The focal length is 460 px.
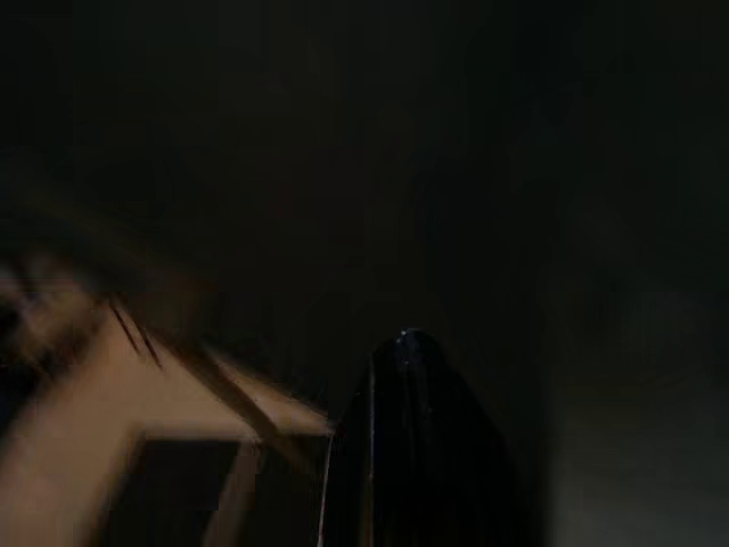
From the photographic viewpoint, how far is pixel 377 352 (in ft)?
0.298
